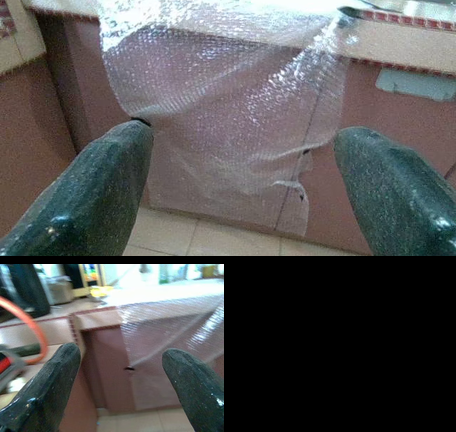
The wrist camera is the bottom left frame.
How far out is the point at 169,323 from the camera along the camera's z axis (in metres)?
0.573

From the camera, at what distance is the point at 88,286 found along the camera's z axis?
90.2cm

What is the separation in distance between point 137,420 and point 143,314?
702 millimetres

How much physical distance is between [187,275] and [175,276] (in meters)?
0.093

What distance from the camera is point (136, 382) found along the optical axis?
80.4cm

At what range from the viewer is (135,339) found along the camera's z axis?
0.600 metres

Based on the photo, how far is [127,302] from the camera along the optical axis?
55.1cm

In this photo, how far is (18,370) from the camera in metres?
0.407

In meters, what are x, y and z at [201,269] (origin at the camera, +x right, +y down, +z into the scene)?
(0.594, -0.524, 0.940)

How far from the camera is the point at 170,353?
9.3 cm

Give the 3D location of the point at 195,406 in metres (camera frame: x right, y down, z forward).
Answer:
(0.041, 0.029, 0.069)

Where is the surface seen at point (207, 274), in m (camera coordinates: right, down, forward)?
(0.667, -0.512, 0.989)

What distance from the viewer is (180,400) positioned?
83 mm

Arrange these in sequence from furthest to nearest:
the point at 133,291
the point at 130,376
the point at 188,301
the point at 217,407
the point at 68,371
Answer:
1. the point at 130,376
2. the point at 133,291
3. the point at 188,301
4. the point at 68,371
5. the point at 217,407

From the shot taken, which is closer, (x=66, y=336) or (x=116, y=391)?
(x=66, y=336)

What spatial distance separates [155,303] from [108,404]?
68.9 cm

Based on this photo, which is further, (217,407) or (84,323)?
(84,323)

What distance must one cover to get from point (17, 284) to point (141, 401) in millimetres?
871

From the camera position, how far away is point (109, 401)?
0.903m

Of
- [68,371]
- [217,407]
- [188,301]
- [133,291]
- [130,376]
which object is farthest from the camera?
[130,376]

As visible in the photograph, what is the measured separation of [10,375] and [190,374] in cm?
44.2

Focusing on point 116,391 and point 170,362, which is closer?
point 170,362

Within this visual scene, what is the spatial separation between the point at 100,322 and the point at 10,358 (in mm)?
336
